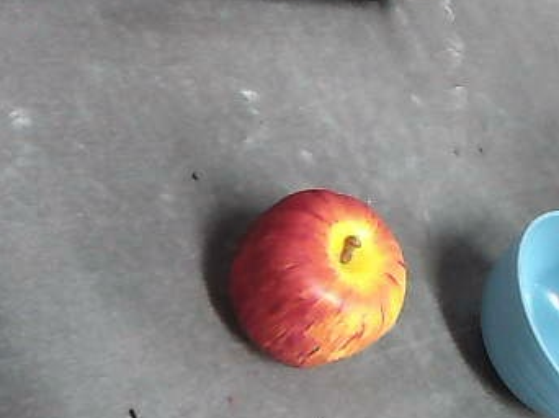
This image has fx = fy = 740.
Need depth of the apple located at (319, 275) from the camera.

Roughly 11.7 inches.

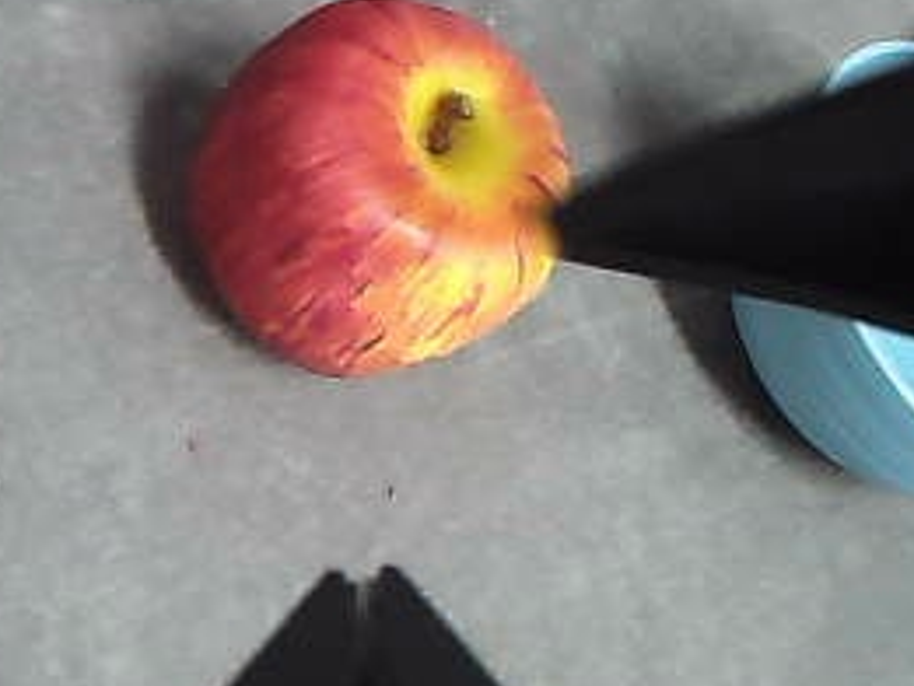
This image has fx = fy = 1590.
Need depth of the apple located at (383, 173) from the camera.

Roughly 11.6 inches.

